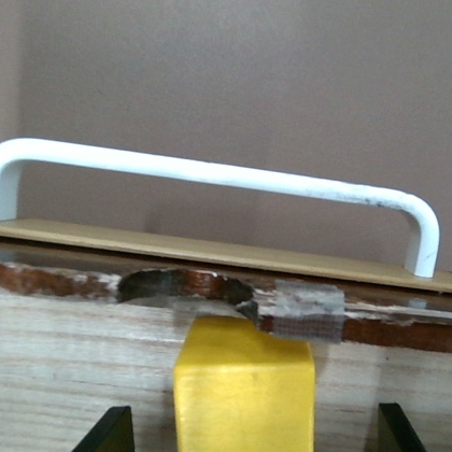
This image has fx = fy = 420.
[request] Which direction, left or right, is a sideways-moving arm going if it passes over the white handle before the yellow block seen at [243, 381]?
[reply] Right.
[request] Moving the white handle the least distance sideways to touch a side border, which border, right or left, would it touch?
[reply] Left.
